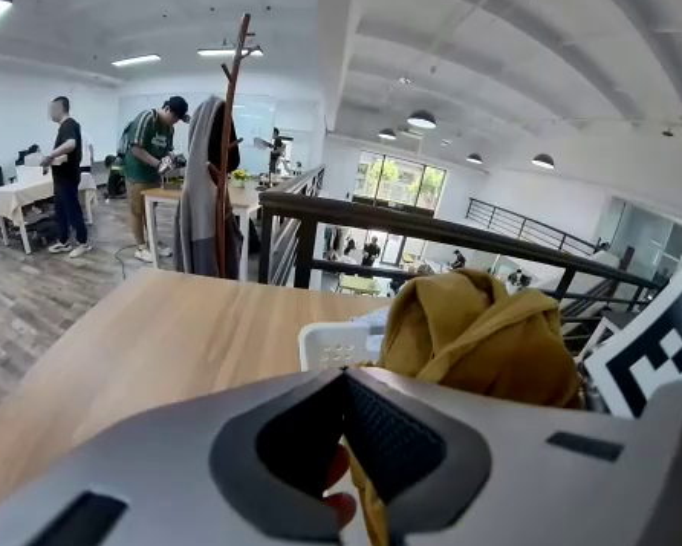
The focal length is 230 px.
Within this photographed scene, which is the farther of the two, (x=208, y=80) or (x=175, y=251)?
(x=208, y=80)

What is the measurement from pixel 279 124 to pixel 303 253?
4.502 meters

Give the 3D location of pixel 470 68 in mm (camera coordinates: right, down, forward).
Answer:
(2233, -3480, 2750)

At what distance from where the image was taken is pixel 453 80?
324.5 centimetres

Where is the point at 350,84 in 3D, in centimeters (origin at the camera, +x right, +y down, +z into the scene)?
(22.4, -424.7, 423.8)

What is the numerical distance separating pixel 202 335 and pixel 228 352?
0.080 m

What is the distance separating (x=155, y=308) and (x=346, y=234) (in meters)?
6.460

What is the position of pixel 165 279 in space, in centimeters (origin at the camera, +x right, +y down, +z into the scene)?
(-52.9, 2.5, 59.8)

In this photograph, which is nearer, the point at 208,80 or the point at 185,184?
the point at 185,184

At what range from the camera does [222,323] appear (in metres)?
0.501

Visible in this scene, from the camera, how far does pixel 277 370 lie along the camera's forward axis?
416 millimetres

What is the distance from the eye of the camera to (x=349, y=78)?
13.187ft

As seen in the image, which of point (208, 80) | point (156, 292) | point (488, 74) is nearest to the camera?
point (156, 292)

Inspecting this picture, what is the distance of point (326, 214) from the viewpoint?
753 millimetres

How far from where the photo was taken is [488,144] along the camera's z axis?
485.2cm

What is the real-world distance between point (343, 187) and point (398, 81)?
9.916 ft

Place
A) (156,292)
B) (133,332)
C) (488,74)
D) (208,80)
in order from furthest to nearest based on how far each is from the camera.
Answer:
(208,80) > (488,74) > (156,292) > (133,332)

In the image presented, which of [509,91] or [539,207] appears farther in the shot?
[539,207]

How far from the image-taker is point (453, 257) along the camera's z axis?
251.77 inches

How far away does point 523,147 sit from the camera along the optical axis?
4.403 metres

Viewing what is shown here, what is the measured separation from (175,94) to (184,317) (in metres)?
5.579

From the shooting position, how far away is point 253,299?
2.010ft

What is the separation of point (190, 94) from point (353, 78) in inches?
135.94
